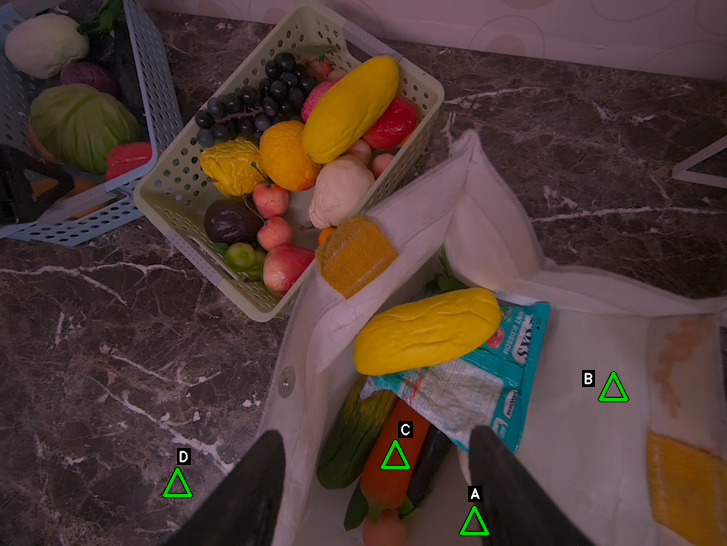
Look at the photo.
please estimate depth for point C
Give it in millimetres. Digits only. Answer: 274
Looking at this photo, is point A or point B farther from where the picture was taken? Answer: point A
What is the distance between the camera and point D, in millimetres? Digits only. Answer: 361
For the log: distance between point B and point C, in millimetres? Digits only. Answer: 180
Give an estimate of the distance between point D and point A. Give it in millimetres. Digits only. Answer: 325
